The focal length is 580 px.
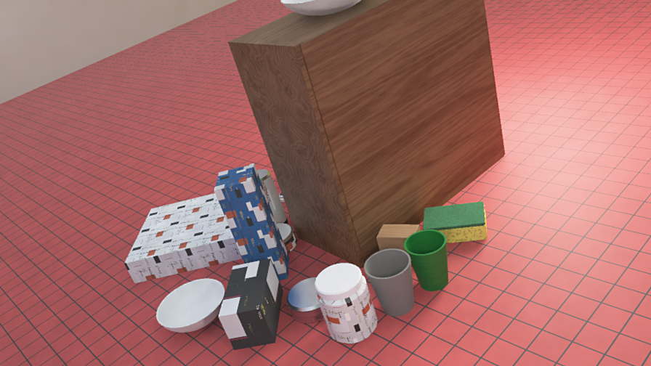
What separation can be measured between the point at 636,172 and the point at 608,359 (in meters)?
0.470

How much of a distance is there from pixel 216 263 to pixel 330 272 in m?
0.381

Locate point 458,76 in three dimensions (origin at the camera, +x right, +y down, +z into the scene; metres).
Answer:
(0.255, -0.204, 1.121)

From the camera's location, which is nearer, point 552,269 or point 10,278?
point 552,269

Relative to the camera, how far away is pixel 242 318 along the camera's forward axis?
937 millimetres

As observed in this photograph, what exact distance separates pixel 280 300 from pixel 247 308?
0.122 metres

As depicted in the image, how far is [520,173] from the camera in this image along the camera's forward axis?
1203 millimetres

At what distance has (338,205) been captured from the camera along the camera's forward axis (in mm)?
1015

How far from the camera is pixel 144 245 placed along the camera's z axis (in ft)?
4.112

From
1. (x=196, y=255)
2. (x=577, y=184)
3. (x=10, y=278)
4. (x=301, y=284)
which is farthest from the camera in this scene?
(x=10, y=278)

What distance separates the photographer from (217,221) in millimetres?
1255

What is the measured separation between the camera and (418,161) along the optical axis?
3.615 ft

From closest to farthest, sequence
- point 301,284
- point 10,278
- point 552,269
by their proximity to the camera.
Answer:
point 552,269, point 301,284, point 10,278

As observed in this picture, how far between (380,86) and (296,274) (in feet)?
1.272

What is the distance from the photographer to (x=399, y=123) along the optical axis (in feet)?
3.434

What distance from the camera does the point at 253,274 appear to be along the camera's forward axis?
3.311 ft

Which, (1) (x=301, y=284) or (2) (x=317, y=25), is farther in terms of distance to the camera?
(1) (x=301, y=284)

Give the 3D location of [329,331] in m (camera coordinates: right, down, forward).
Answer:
(0.006, 0.236, 0.925)

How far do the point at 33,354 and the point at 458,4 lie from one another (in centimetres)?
103.7

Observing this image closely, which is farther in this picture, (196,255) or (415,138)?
(196,255)

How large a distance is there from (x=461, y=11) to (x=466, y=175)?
1.075 ft

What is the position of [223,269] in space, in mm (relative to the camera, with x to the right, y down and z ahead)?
(-209, 176, 1192)

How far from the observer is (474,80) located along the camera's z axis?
3.787 feet
